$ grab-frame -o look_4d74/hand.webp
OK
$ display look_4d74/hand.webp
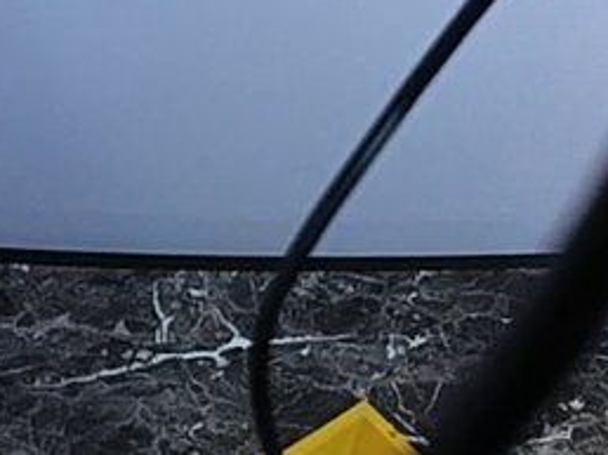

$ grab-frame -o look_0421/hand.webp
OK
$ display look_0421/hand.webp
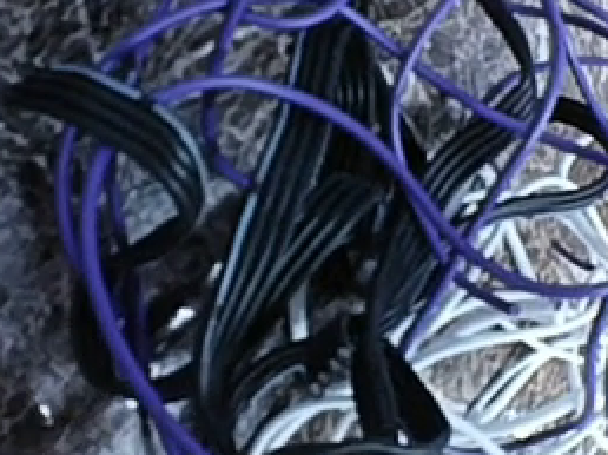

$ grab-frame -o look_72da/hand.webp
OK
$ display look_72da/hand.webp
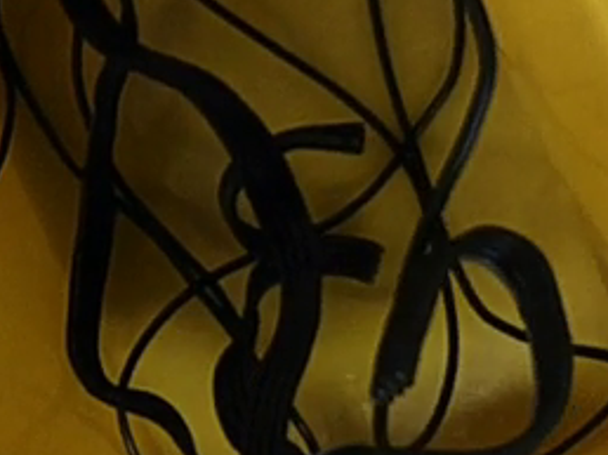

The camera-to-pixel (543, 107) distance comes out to 13.9cm.
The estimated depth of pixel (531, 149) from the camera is 14.8cm.
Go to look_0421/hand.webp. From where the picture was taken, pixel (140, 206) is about 11.6cm away.
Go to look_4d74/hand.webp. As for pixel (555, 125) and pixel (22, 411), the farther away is pixel (555, 125).
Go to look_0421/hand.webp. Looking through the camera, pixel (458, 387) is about 17.2cm away.
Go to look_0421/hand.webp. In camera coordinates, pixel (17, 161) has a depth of 10.6cm.
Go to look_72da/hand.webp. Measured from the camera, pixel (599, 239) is 14.4cm away.
